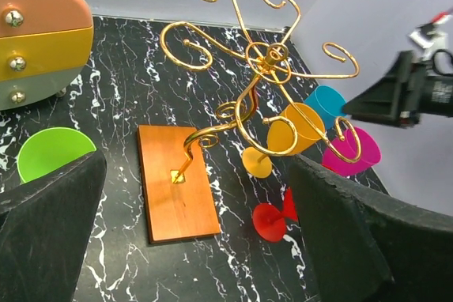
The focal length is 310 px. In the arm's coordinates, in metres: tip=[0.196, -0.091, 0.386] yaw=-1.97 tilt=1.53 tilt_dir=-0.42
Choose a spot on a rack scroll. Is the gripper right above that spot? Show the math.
Rack scroll: pixel (175, 214)
Where the gripper would land: (82, 283)
Offset right in the image ≈ 0.121 m
Offset up in the image ≈ 0.109 m
Image right, in the arm's axes = (cos(yaw), sin(yaw)) = (cos(-1.97), sin(-1.97)) = (-0.389, -0.921)
Image up, in the arm's axes = (-sin(yaw), cos(yaw)) = (0.921, -0.389)
Move = offset right × image right + offset up × image up = 0.121 × (-0.389, -0.921) + 0.109 × (0.921, -0.389) = (0.053, -0.154) m
Goal = tip + move = (0.196, -0.091) + (0.053, -0.154) = (0.249, -0.245) m
Distance to move = √(0.053² + (-0.154)²) = 0.163 m
Lined up (within 0.02 m)? 0.163 ≥ 0.02, so no
